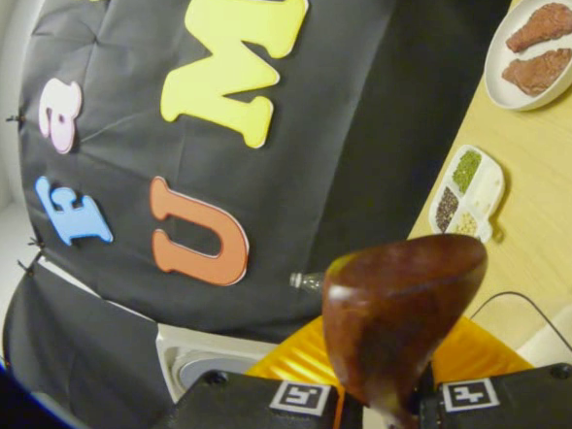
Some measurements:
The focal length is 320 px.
<question>Which object lies further away from the lens, the spot at pixel <159, 90> or the spot at pixel <252, 293>?</question>
<answer>The spot at pixel <252, 293>.</answer>
<question>Need to know how much deeper the spot at pixel <143, 295> is than the spot at pixel <470, 110>. I need it in centimetres. Roughly is fine.</question>
<answer>45 cm.</answer>
<question>distance camera the spot at pixel <141, 176>
I need it in centimetres. Roughly is fine.</question>
<answer>78 cm.</answer>
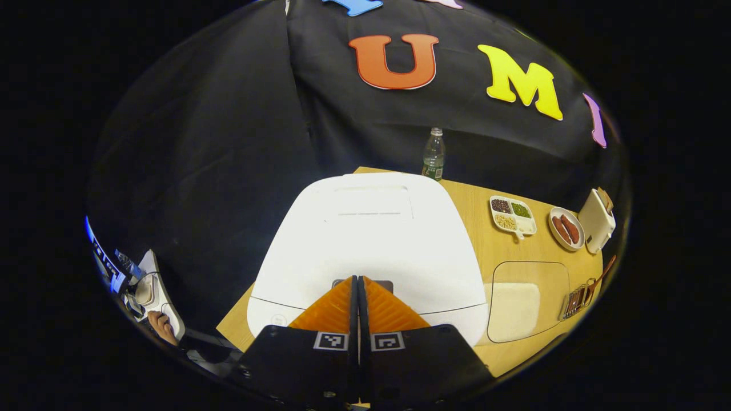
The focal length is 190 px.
<question>Which object lies further away from the lens, the spot at pixel <295, 299> or the spot at pixel <409, 127>?</question>
<answer>The spot at pixel <409, 127>.</answer>
<question>Need to know how much deeper the spot at pixel <406, 78> is than the spot at pixel <365, 289>. I need it in centimetres. Roughly is fine.</question>
<answer>32 cm.</answer>
<question>distance camera the spot at pixel <256, 298>
I need it in centimetres. Roughly is fine.</question>
<answer>14 cm.</answer>
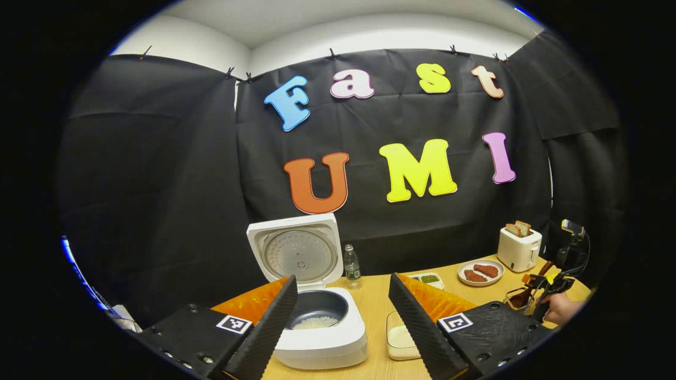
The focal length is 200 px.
<question>Need to know how much deeper the spot at pixel <238, 73> is than the spot at pixel <493, 232>. I need it in centimetres. Roughly is fine.</question>
<answer>23 cm.</answer>
<question>distance camera the spot at pixel <355, 64>
I need it in centimetres. Roughly is fine.</question>
<answer>84 cm.</answer>
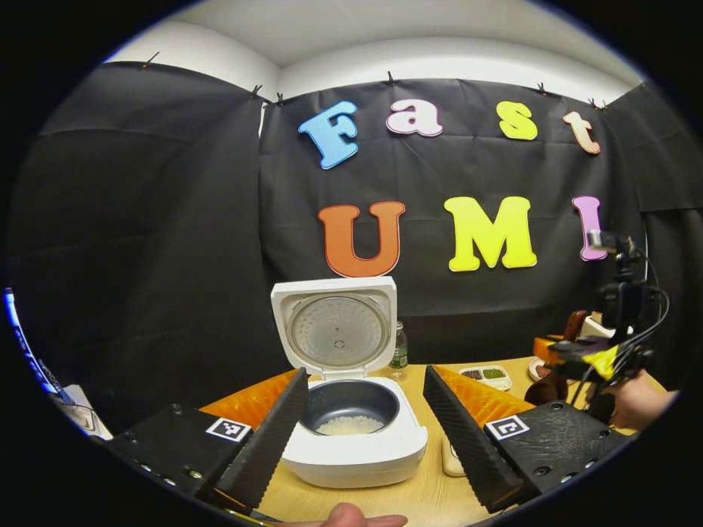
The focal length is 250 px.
<question>distance camera the spot at pixel <471, 278>
I need it in centimetres. Roughly is fine.</question>
<answer>75 cm.</answer>
